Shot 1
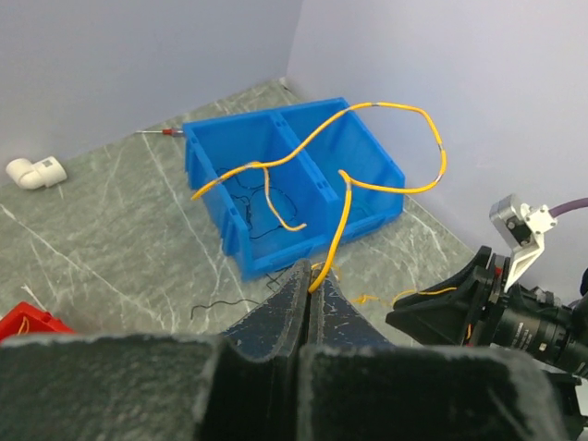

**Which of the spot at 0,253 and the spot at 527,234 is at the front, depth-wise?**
the spot at 527,234

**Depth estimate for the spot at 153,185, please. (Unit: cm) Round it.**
67 cm

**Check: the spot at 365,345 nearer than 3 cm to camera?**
no

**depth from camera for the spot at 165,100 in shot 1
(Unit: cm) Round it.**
73 cm

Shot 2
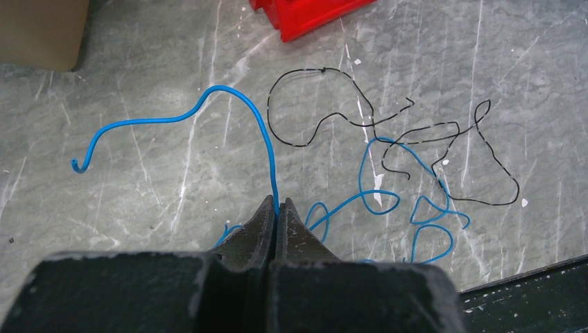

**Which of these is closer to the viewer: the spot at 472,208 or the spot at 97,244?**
the spot at 97,244

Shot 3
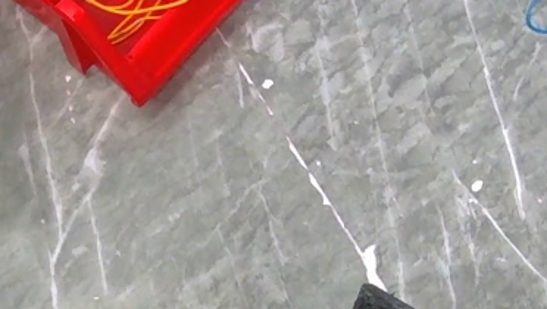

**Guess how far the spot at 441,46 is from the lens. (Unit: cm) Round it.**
44 cm

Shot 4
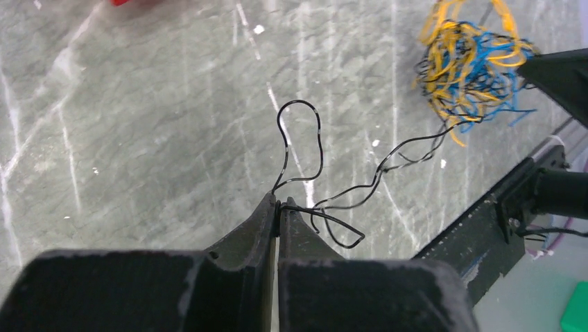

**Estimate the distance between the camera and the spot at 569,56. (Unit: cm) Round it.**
22 cm

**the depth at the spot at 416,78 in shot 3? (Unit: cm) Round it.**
43 cm

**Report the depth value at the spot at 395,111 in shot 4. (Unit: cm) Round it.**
29 cm

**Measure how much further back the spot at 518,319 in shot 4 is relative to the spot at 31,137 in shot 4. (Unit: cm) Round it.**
28 cm

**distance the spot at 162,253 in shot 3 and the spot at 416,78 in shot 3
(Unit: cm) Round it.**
20 cm

